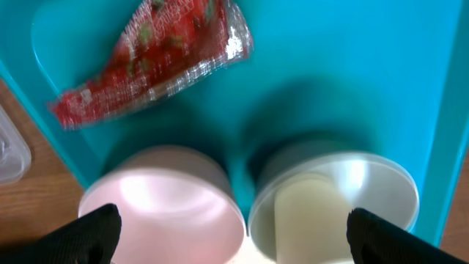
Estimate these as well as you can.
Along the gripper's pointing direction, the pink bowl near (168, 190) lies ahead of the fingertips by 4 in.
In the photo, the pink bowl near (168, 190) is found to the left of the gripper.
